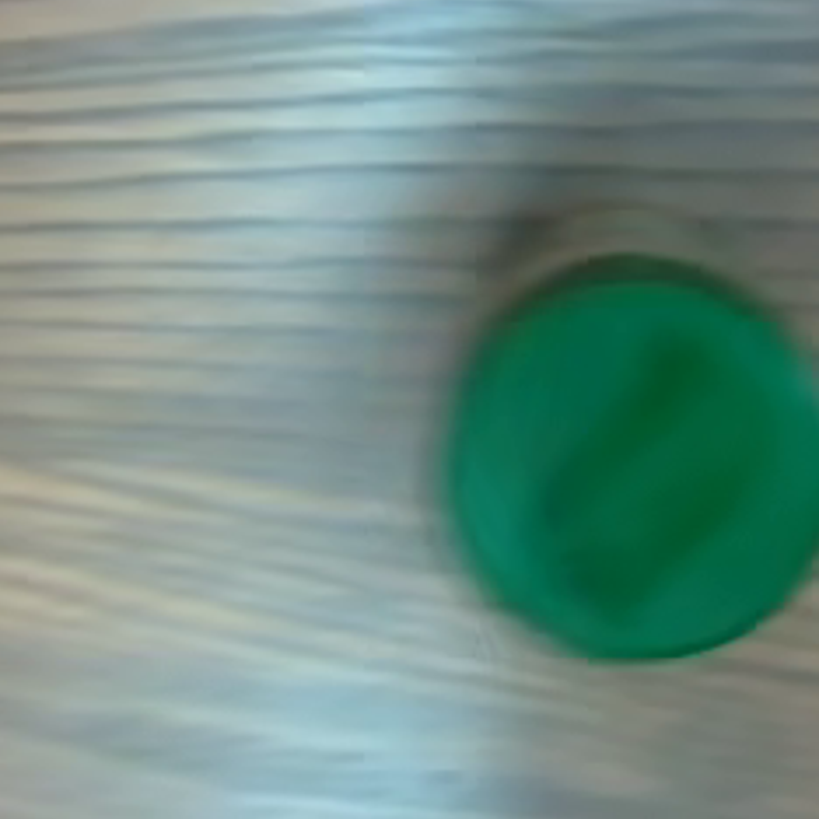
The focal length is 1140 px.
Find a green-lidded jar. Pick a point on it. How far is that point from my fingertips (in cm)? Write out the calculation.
Where the fingertips would meet: at (351, 804), depth ~ 9.5 cm
Green-lidded jar: at (638, 449), depth ~ 18.1 cm
Forward = object depth - fingertip depth = 18.1 - 9.5 = 8.6 cm
Right of the fingertips ~ 4.5 cm
Down from the fingertips ~ -2.5 cm
Straight-line distance = sqrt(forward**2 + right**2 + down**2) = sqrt(8.6**2 + 4.5**2 + (-2.5)**2) = 10.0 cm
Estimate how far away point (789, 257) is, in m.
0.247
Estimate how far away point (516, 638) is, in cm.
28.4
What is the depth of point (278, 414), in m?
0.278
